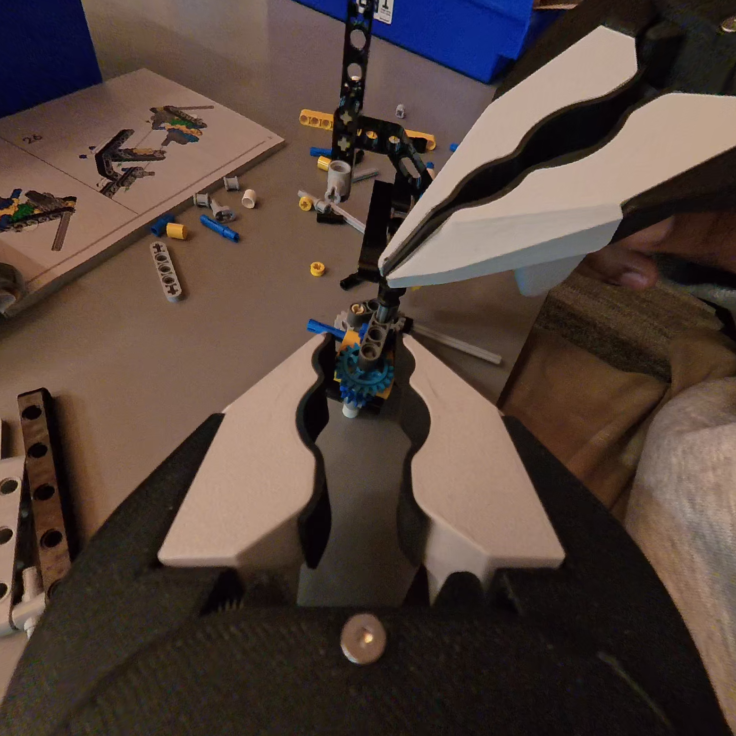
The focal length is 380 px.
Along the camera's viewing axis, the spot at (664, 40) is 4 in out.
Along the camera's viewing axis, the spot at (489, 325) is 8 in out.
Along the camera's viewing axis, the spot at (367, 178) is 10 in out.
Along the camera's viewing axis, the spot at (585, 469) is 7 in out.
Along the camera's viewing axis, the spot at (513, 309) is 9 in out.
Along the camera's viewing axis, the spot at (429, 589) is 5 in out.
